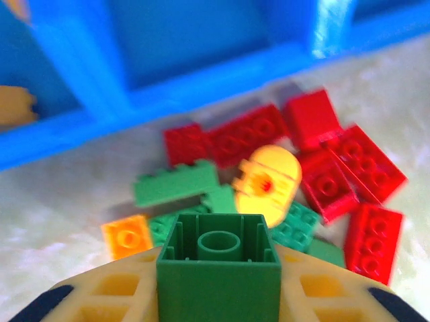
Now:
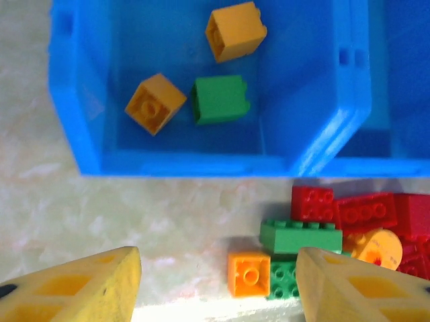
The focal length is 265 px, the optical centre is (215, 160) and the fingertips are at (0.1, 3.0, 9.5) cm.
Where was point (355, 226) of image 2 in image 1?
[239, 154]
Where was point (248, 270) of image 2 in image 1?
[120, 233]
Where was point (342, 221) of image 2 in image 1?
[219, 153]
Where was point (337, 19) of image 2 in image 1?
out of view
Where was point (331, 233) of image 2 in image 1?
[201, 171]
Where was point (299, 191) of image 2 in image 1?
[165, 137]
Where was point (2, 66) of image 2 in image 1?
out of view
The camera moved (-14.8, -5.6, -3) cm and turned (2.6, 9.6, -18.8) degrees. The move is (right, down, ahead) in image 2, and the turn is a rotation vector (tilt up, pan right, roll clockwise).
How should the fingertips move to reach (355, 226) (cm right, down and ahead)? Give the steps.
Match in image 1: (239, 154)
Lens distortion: small
With the camera's turn undone = (239, 154) rotated by (-2.6, -9.6, 18.8) degrees = (194, 167)
Shift in x = 194 - 355 = -161 px
Pixels from centre = 194 - 215 = -21 px
Depth = (focal length × move right - pixels from centre × move ahead) / shift = (265 × (-14.8) - (-21) × (-3)) / (-161) = (-3922 - 63) / (-161) = -3985 / (-161) = 24.8 cm
Right of the camera ≈ 13.4 cm
Down from the camera ≈ 6.2 cm
From the fingertips = (right, down, depth) - fingertips = (13.4, 6.2, 24.8) - (0.1, 3.0, 9.5) = (13.3, 3.2, 15.3) cm
Is that point where the fingertips would close? no
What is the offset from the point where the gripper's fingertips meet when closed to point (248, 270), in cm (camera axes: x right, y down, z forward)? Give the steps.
Match in image 1: (120, 233)
Lens distortion: small
With the camera's turn undone = (120, 233) rotated by (-2.6, -9.6, 18.8) degrees = (42, 207)
Shift in x = 42 - 248 = -206 px
Pixels from centre = 42 - 215 = -173 px
Depth = (focal length × move right - pixels from centre × move ahead) / shift = (265 × (-14.8) - (-173) × (-3)) / (-206) = (-3922 - 519) / (-206) = -4441 / (-206) = 21.6 cm
Right of the camera = (x - centre x) × depth / focal length = (248 - 215) × 21.6 / 265 = 2.7 cm
Down from the camera = (y - centre y) × depth / focal length = (270 - 160) × 21.6 / 265 = 9.0 cm
From the fingertips = (right, down, depth) - fingertips = (2.7, 9.0, 21.6) - (0.1, 3.0, 9.5) = (2.6, 6.0, 12.1) cm
Is that point where the fingertips would close? no
